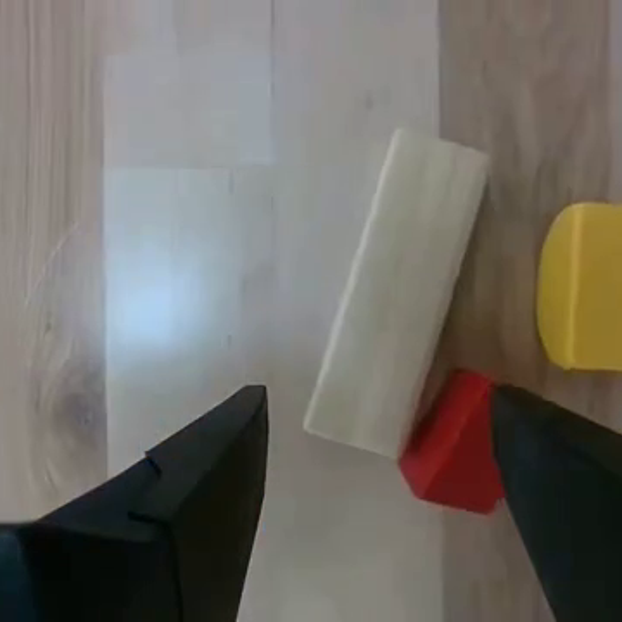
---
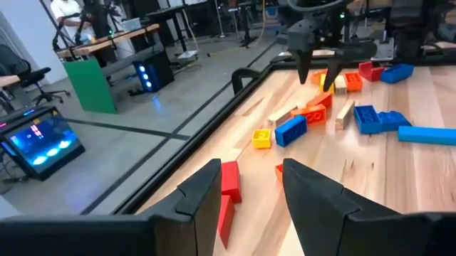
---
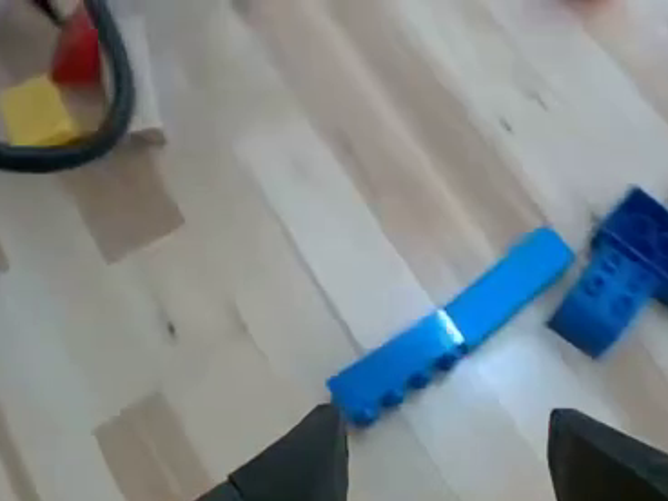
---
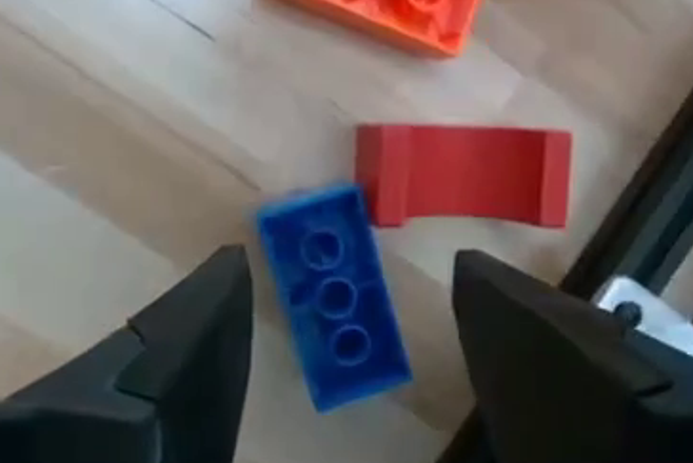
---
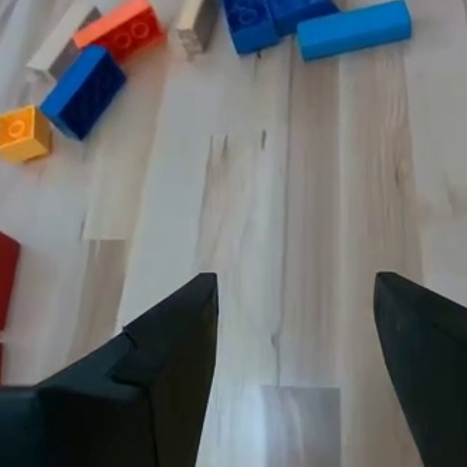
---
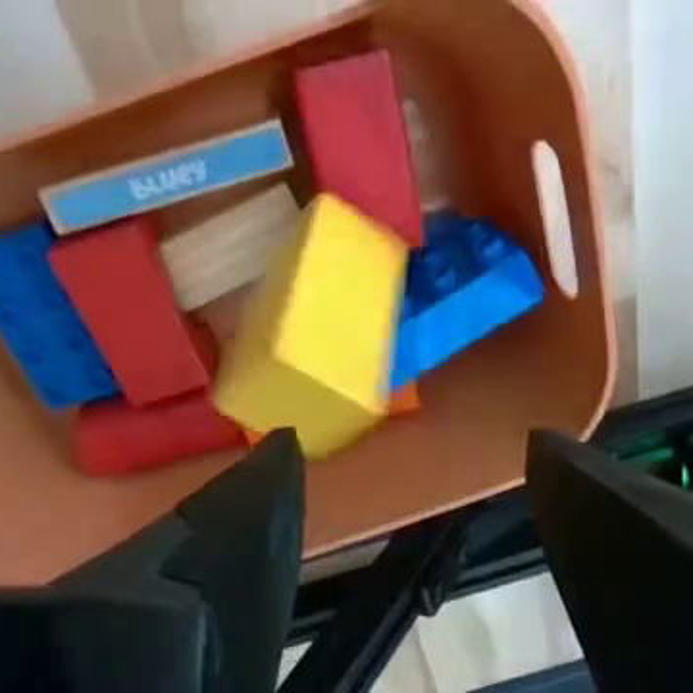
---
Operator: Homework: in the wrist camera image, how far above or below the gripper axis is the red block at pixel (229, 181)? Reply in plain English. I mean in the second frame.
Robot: About 13.0 cm down.
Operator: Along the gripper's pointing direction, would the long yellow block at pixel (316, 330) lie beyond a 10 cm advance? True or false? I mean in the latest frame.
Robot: False.
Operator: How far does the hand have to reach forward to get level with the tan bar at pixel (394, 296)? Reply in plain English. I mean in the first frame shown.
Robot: Roughly 3.0 cm.
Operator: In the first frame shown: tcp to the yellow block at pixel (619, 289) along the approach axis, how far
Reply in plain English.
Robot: Roughly 2.7 cm ahead of the tips.
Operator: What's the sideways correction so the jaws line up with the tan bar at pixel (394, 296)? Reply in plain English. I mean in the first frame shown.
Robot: My estimate is 0.6 cm to the right.
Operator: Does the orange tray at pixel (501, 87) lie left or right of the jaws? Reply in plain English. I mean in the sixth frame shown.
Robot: Looks like right.
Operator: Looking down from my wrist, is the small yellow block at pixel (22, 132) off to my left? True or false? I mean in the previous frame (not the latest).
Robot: True.
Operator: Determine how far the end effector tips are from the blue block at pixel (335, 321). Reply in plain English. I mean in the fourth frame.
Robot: About 8.8 cm straight-line.
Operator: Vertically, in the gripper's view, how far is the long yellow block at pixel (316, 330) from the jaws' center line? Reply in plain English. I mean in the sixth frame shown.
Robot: Moving 0.3 cm up aligns it.
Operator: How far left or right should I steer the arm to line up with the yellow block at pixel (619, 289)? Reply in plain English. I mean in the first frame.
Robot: 5.7 cm to the right, roughly.
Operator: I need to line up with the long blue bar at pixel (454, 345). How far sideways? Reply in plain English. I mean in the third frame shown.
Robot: About 1.7 cm to the right, I think.
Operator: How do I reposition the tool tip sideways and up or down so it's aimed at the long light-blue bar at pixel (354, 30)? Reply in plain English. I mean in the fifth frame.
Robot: 5.9 cm to the right and 6.8 cm up in the end effector's frame.
